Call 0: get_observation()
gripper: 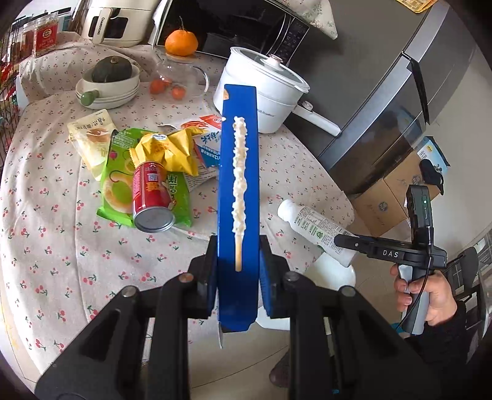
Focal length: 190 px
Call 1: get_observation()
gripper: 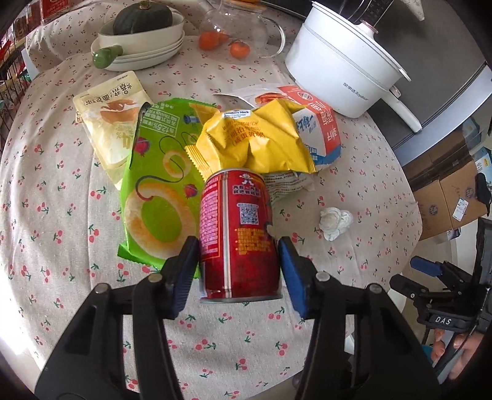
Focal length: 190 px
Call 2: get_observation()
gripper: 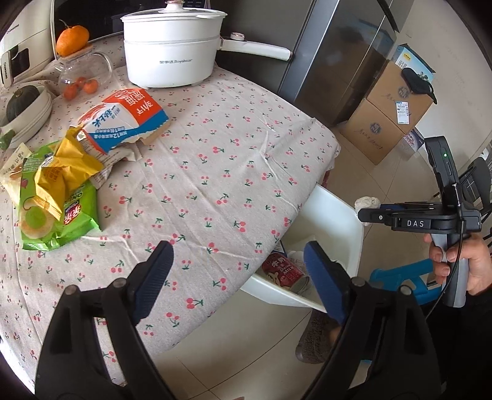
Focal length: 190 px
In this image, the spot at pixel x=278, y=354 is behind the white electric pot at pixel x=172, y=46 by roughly 123 mm.
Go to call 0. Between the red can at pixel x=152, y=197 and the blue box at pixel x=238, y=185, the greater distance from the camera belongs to the red can.
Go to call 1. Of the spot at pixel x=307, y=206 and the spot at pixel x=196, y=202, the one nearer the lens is the spot at pixel x=196, y=202.
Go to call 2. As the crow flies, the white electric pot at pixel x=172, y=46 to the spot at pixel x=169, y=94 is 108 mm.
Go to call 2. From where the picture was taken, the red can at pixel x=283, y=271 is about 316 mm away.
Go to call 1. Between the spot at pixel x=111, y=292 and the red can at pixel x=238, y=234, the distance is 72 mm.
